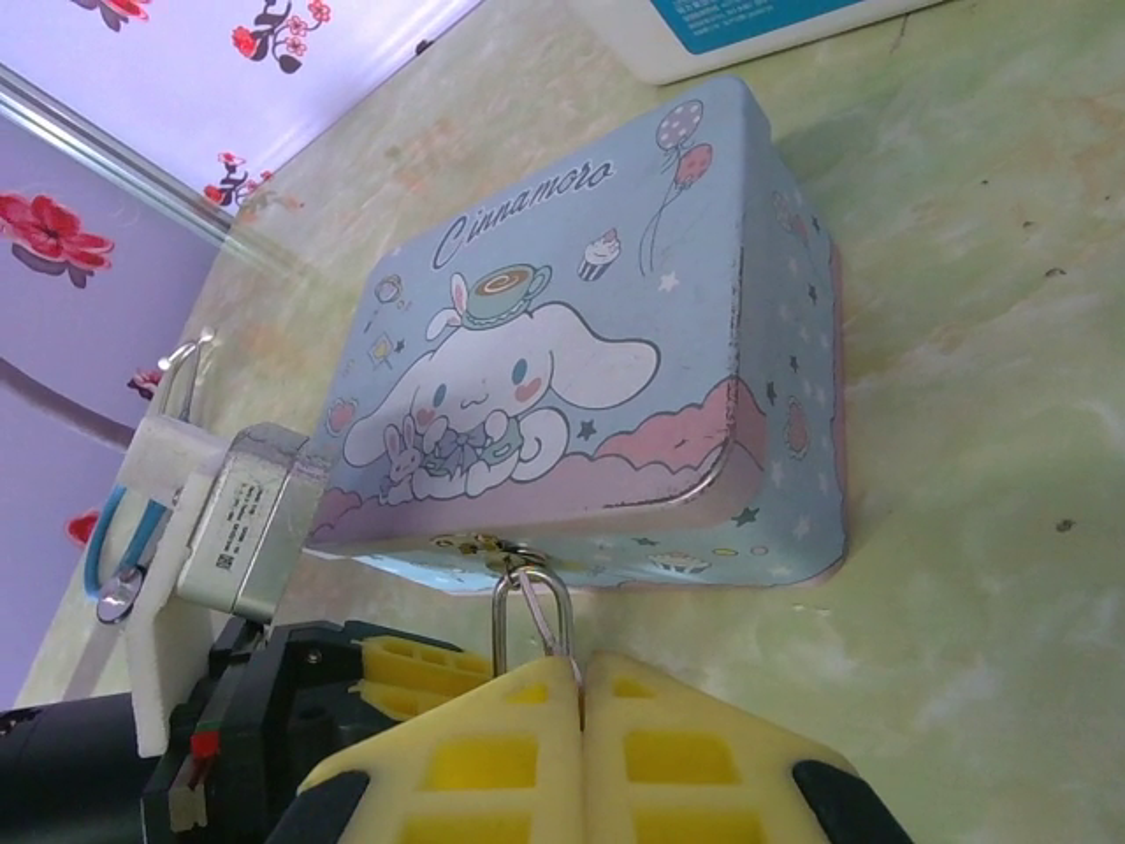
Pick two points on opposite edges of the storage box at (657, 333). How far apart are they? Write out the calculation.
Real size ≈ 18.3 cm
Edges: (348, 339), (839, 330)
Apparent size = √((839 - 348)² + (339 - 330)²) = 491 px
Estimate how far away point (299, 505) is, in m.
0.162
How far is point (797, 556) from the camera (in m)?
0.176
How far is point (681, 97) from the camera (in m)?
0.198
